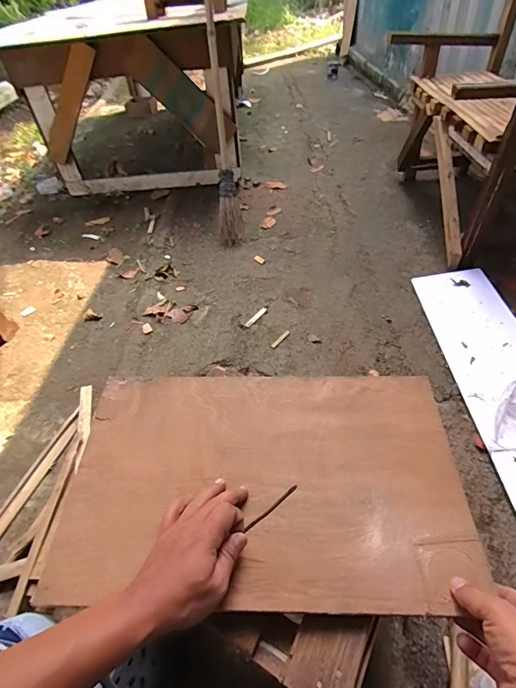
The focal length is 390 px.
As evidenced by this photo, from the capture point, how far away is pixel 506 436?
96.6cm

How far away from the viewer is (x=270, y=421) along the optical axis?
542 millimetres

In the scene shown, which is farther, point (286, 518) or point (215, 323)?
point (215, 323)

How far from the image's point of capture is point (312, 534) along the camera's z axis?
445 millimetres

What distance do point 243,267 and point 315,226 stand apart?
1.609 ft

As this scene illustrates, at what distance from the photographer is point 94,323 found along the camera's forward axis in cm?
146.0

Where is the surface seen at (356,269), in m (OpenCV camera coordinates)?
(0.405, -0.305, 1.617)

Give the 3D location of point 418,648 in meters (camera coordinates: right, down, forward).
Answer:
(0.305, 0.579, 0.749)

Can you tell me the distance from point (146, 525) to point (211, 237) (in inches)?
66.10

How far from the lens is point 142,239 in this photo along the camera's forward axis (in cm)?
196.0

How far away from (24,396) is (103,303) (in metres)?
0.474

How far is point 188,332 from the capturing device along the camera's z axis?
4.596 ft

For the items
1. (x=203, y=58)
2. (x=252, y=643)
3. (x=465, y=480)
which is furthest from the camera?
(x=203, y=58)

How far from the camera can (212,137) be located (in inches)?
85.96

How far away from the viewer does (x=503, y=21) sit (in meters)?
1.788

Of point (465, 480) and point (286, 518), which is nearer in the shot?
point (286, 518)

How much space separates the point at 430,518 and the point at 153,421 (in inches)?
14.52

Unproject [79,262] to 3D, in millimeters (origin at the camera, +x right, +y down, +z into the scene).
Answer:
(-848, -388, 1866)

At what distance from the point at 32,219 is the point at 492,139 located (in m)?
2.245

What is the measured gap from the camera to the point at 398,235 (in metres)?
1.785

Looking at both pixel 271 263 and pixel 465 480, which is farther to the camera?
pixel 271 263

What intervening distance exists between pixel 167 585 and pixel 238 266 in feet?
4.799

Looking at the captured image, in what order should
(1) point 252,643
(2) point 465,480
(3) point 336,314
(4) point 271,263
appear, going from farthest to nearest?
1. (4) point 271,263
2. (3) point 336,314
3. (2) point 465,480
4. (1) point 252,643
